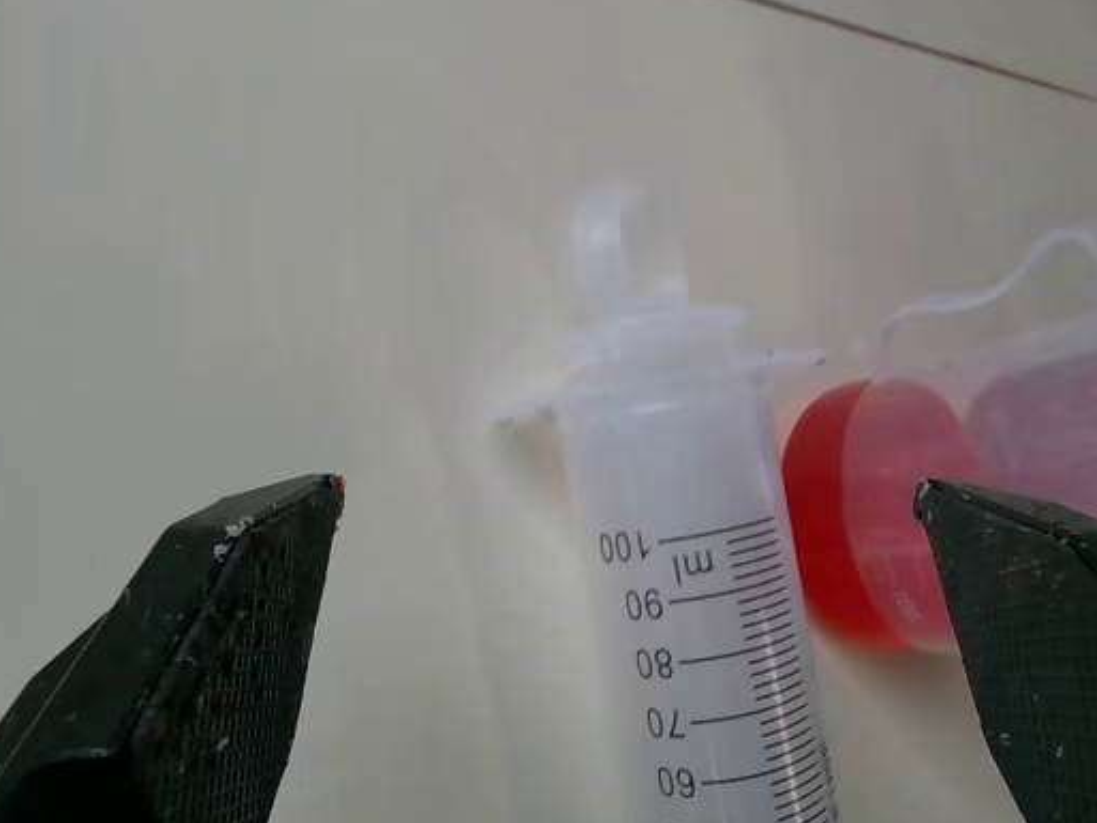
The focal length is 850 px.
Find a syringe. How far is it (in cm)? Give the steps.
Position in the image: (713, 625)
Opposite edges: (591, 591), (791, 559)
Apparent size = sqrt((791 - 591)^2 + (591 - 559)^2) = 203 px
Real size: about 3.7 cm
Distance from the camera = focal length * real size / apparent size = 850 * 3.7 / 203 = 15.5 cm
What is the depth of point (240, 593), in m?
0.071
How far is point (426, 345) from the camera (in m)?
0.156
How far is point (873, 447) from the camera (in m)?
0.178
